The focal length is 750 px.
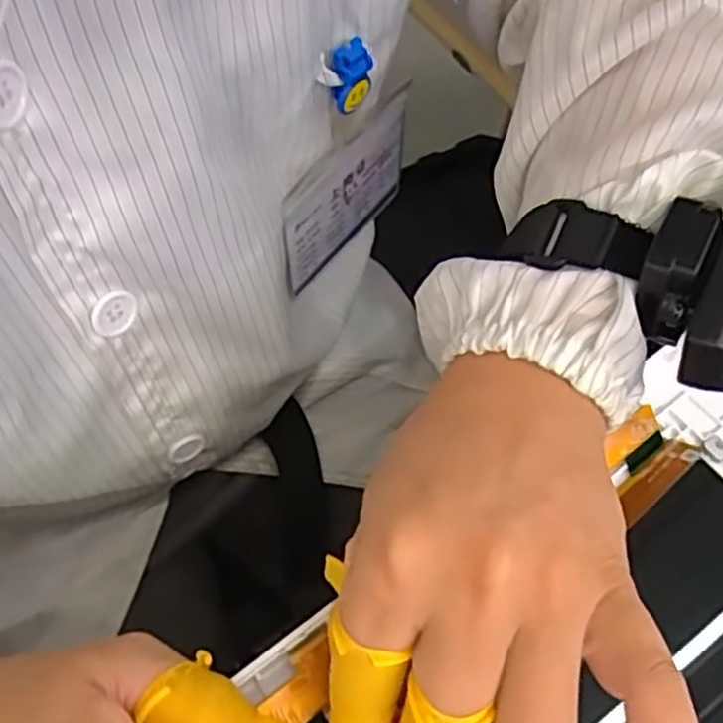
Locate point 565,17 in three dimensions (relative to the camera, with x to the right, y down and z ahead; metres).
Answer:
(0.074, -0.125, 0.271)

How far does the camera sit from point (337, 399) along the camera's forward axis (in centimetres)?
51.2

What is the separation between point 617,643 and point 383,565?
0.06 m

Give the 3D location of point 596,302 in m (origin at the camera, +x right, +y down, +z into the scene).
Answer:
(0.075, -0.019, 0.238)

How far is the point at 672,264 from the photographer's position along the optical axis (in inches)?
8.86

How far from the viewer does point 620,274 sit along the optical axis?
0.24 meters

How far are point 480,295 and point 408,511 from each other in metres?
0.09

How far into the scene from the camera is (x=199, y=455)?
38.4 centimetres

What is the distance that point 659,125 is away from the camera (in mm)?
249

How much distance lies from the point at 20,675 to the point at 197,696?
52mm

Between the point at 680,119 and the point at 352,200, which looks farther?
the point at 352,200

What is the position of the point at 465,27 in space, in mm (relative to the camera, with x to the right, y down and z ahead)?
(76, -244, 545)

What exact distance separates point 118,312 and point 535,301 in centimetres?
16.2

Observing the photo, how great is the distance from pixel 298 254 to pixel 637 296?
17.5 cm

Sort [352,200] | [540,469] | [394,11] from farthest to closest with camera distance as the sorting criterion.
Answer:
[352,200]
[394,11]
[540,469]

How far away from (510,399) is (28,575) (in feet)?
1.02

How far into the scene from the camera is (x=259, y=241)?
318 millimetres

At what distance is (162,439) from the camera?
0.35 meters

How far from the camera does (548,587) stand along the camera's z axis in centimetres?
18.9

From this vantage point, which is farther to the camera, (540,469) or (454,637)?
(540,469)

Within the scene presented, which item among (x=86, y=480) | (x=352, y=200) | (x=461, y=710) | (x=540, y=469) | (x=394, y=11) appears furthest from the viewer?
(x=352, y=200)

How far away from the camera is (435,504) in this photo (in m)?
0.20

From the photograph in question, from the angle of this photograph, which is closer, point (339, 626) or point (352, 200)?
point (339, 626)
